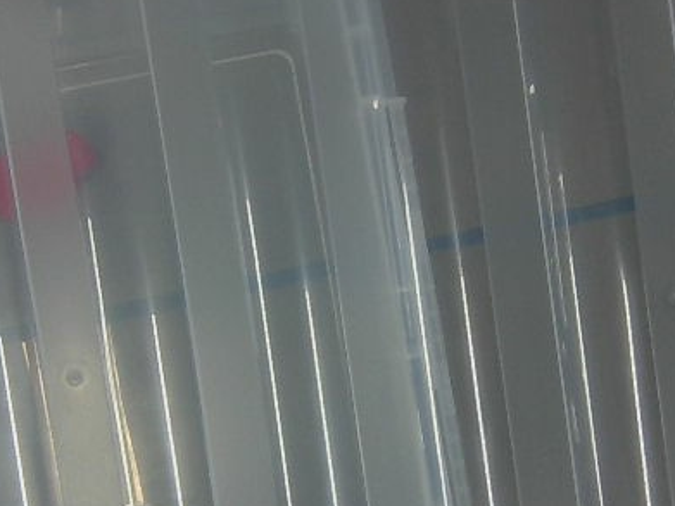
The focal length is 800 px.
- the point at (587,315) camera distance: 0.498 m
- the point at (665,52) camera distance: 0.485 m
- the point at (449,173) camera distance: 0.497 m
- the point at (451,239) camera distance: 0.499 m
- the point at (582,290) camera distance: 0.497 m
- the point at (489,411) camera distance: 0.505 m
